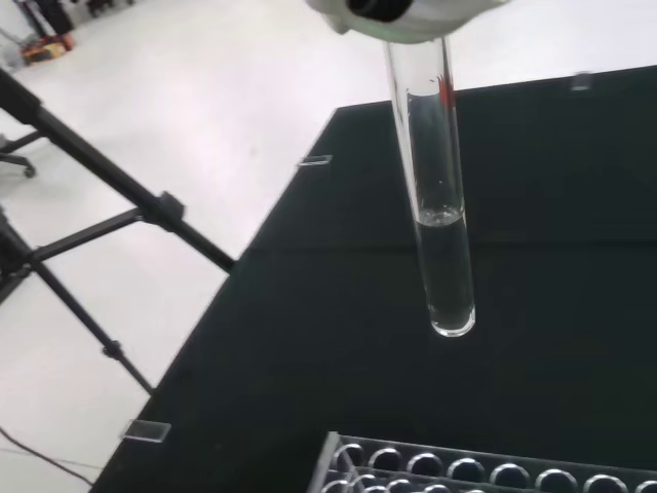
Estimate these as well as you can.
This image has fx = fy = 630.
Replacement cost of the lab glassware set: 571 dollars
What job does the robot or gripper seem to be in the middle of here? Moving a test tube
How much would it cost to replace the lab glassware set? 571 dollars
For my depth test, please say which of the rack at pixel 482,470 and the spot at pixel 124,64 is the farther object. The spot at pixel 124,64 lies farther out.
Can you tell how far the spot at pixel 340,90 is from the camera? Estimated at 7.6ft.
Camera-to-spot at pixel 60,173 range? The depth is 9.5ft.
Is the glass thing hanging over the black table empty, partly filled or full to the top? Partly filled
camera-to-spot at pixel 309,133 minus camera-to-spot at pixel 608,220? Just about 5.1ft.
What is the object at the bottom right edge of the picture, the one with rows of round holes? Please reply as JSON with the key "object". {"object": "clear tube rack"}
